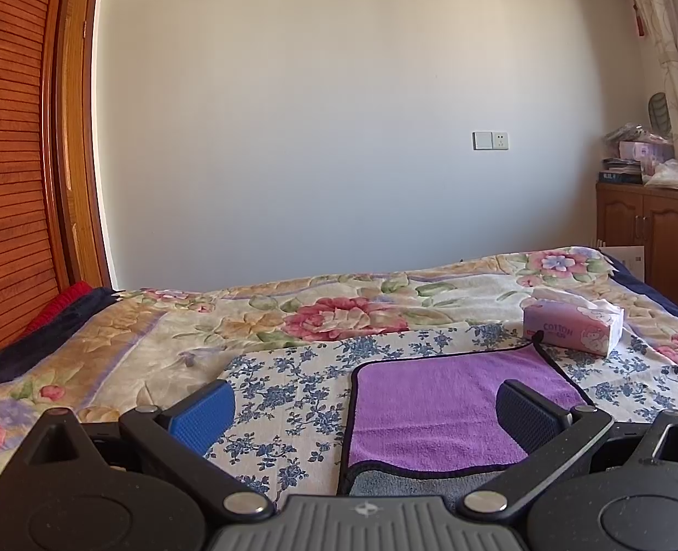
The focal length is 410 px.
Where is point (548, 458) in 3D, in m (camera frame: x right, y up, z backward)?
(0.041, -0.037, -0.068)

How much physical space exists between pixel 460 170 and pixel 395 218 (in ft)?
1.232

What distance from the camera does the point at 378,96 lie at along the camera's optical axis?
1682 millimetres

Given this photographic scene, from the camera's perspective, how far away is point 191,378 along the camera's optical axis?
2.092 feet

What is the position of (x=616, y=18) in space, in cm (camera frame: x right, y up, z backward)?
(146.1, 142.3, -148.7)

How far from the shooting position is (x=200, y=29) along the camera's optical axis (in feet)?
5.249

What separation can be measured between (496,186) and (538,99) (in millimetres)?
499

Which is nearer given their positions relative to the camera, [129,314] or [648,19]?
[129,314]

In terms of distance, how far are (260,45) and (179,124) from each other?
51.9cm

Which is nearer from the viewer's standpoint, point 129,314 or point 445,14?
point 129,314

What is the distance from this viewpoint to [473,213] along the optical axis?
70.58 inches

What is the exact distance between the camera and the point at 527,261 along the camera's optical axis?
1058 millimetres

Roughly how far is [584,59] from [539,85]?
0.339 meters

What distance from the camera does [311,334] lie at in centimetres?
79.8

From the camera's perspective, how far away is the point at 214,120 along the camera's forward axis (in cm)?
171.5

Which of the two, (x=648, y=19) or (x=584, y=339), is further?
(x=648, y=19)

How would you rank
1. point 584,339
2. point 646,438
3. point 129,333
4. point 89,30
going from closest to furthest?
point 646,438 → point 584,339 → point 129,333 → point 89,30

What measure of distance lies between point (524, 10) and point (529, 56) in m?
0.258

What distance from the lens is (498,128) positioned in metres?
1.698

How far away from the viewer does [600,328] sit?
50.1 centimetres

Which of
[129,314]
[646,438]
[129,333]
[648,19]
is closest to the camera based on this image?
[646,438]

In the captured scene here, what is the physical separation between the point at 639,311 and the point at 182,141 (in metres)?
1.858

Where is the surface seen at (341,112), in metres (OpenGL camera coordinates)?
(0.003, 0.721, -1.703)
